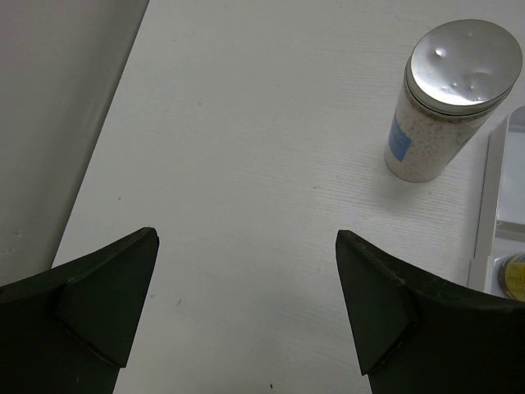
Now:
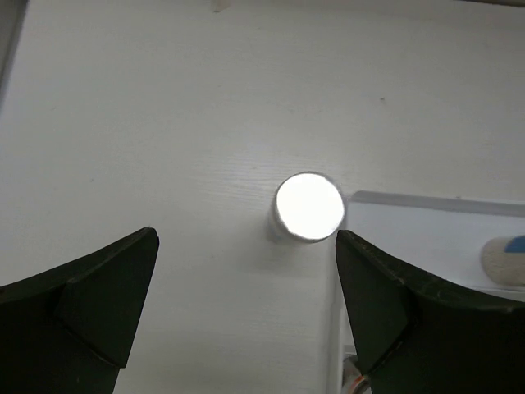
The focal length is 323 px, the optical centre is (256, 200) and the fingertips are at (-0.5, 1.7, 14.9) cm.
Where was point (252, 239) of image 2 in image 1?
[368, 168]
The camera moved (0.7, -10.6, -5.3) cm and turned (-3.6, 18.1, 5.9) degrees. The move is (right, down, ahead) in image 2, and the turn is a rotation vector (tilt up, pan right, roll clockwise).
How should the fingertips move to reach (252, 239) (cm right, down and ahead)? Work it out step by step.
In image 1: (368, 168)
Lens distortion: small
Without the rotation = (368, 168) rotated by (3.6, -18.1, -5.9) degrees = (258, 144)
Disparity in y = 144 - 239 = -95 px
Pixels from centre = 144 - 200 = -56 px
Depth = (focal length * move down - pixels from centre * move ahead) / disparity = (323 * (-10.6) - (-56) * (-5.3)) / (-95) = (-3423.8 - 296.8) / (-95) = -3720.6 / (-95) = 39.2 cm
Right of the camera = (x - centre x) * depth / focal length = (252 - 256) * 39.2 / 323 = -0.5 cm
Down from the camera = (y - centre y) * depth / focal length = (239 - 200) * 39.2 / 323 = 4.7 cm
Offset = (right, down, depth) - fingertips = (-0.5, 4.7, 39.2) - (-0.5, 1.7, 14.9) = (0.0, 3.0, 24.3) cm
Is that point where the fingertips would close? no
